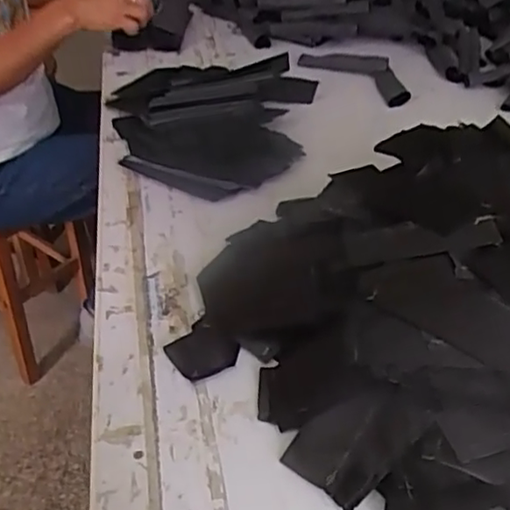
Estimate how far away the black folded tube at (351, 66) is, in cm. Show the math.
Endpoints: (302, 54), (407, 102)
True size: about 18.6 cm
Size in pixels = sqrt((407 - 302)^2 + (102 - 54)^2) = 115 px
Focal length: about 610 px
Depth = focal length * true size / size in pixels = 610 * 18.6 / 115 = 98.7 cm
